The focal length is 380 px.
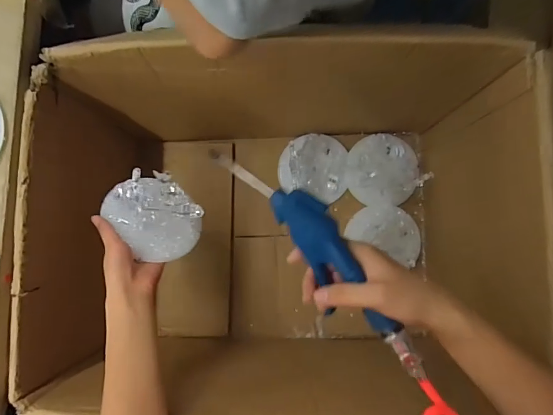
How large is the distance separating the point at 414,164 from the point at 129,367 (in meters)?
0.569

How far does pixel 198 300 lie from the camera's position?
685 millimetres

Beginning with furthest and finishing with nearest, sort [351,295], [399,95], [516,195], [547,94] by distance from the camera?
1. [399,95]
2. [516,195]
3. [547,94]
4. [351,295]

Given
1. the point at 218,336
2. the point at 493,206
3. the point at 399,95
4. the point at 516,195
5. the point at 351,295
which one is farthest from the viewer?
the point at 218,336

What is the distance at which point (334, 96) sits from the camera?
668 millimetres

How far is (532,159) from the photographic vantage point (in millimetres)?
421

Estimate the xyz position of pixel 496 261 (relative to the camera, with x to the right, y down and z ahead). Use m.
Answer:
(0.267, 0.066, 0.489)

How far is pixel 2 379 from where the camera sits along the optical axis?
0.399 metres

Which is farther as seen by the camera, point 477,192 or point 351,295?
point 477,192

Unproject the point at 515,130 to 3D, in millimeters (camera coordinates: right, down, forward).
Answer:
(265, -85, 450)

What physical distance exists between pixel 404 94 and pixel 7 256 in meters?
0.577

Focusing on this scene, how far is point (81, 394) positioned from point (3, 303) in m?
0.142

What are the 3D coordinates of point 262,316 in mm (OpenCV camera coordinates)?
(-27, 201, 709)

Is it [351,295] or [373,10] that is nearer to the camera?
[351,295]

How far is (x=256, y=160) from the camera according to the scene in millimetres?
732

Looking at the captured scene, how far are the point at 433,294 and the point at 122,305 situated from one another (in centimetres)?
31.2

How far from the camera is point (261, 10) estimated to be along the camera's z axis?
1.063 feet

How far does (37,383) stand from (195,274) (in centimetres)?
31.0

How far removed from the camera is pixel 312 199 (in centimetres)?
33.3

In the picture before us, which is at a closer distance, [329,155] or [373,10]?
[329,155]

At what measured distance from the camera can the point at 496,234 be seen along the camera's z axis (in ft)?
1.616

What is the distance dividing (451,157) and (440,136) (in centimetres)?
4.7

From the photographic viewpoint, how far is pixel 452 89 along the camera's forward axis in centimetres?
54.9
